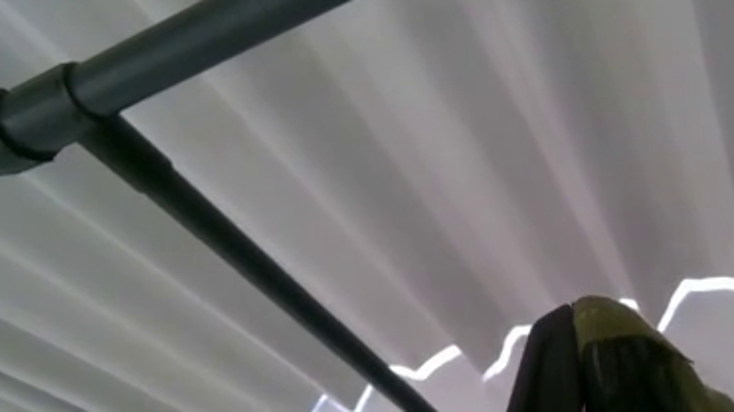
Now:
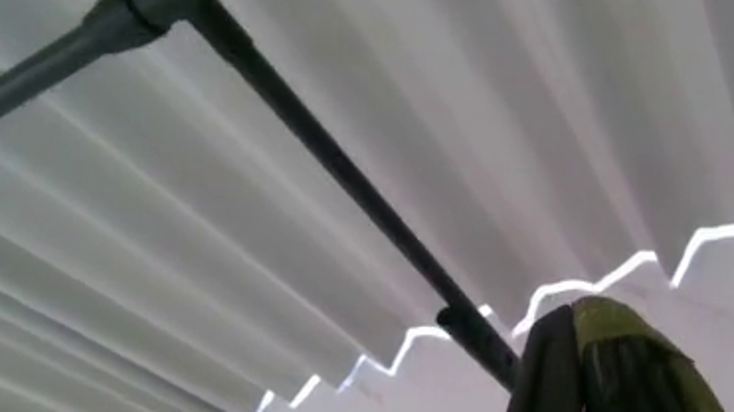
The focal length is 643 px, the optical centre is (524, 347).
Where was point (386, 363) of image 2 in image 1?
[349, 405]
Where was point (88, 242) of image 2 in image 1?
[17, 277]
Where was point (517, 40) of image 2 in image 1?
[500, 85]
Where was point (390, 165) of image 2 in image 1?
[358, 207]
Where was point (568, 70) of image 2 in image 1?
[555, 118]
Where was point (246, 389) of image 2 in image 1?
out of view
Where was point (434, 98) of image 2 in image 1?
[407, 140]
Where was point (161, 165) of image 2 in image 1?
[100, 200]
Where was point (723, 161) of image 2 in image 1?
[714, 214]
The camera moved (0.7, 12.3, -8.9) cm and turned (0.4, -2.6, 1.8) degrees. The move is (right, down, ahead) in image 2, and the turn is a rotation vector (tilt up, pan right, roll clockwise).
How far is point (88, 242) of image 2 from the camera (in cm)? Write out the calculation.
Match in image 1: (17, 277)
Lens distortion: too large to triangulate
Estimated depth ≈ 132.9 cm
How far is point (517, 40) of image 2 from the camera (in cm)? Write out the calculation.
Match in image 1: (500, 85)
Lens distortion: small
With the camera's turn undone = (500, 85) rotated by (-0.4, 2.6, -1.8) degrees = (521, 91)
Parallax in y = 91 - 40 = 51 px
Pixels from centre = 91 - 347 = -256 px
Depth = (focal length · move down - pixels from centre · move ahead) / parallax = (643 · 12.3 - (-256) · (-8.9)) / 51 = (7908.9 - 2278.4) / 51 = 5630.5 / 51 = 110.4 cm
